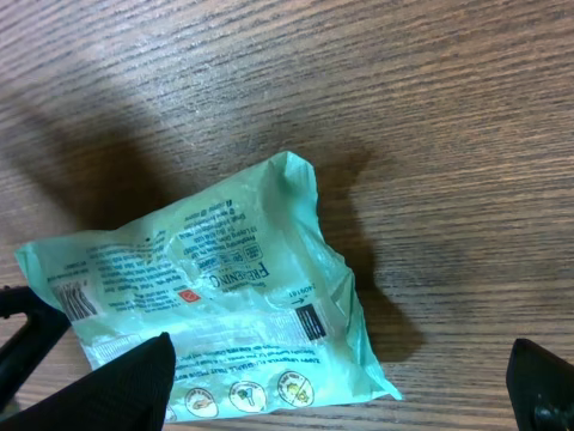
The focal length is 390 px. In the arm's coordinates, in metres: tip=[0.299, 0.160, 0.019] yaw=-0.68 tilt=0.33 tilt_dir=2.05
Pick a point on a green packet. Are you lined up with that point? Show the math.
Green packet: pixel (220, 273)
Where the gripper would land: (359, 318)
Gap right in the picture ~ -0.038 m
Gap up in the picture ~ 0.013 m
Picture right, in the arm's axes = (cos(yaw), sin(yaw)) = (cos(-0.68), sin(-0.68)) = (0.778, -0.629)
Picture up, in the arm's axes = (-sin(yaw), cos(yaw)) = (0.629, 0.778)
Move = gap right * picture right + gap up * picture up = -0.038 * (0.778, -0.629) + 0.013 * (0.629, 0.778) = (-0.021, 0.034) m
Goal = tip + move = (0.299, 0.160) + (-0.021, 0.034) = (0.278, 0.194) m
Length of the move = sqrt((-0.021)**2 + 0.034**2) = 0.040 m
Lined up (within 0.02 m)? 0.040 >= 0.02, so no
